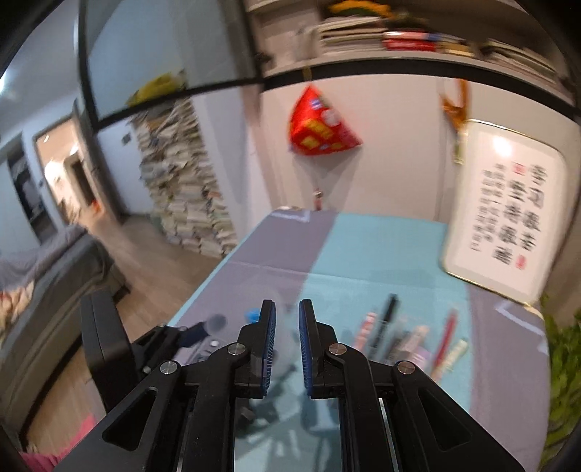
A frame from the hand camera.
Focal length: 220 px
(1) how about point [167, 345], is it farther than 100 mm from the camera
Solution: yes
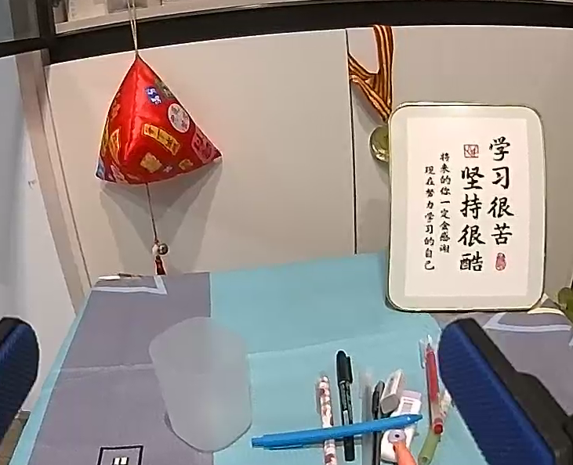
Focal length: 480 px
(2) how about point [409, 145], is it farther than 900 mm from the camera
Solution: no
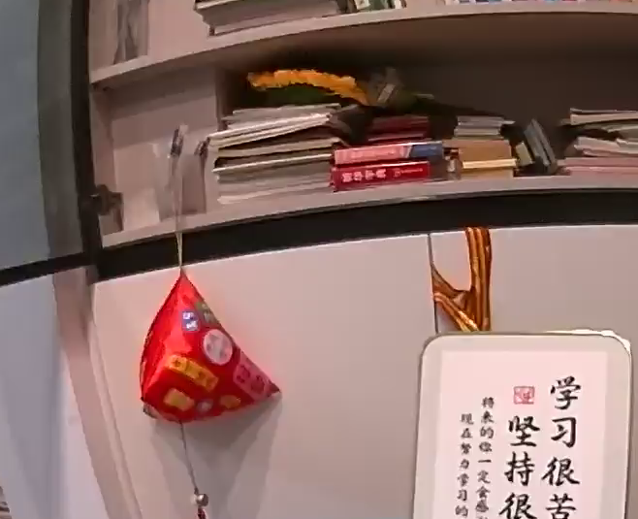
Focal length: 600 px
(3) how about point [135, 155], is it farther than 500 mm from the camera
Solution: yes
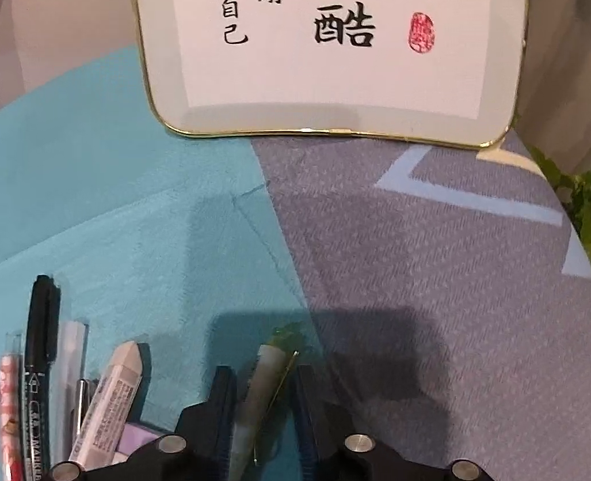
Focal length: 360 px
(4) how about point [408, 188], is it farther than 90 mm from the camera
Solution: yes
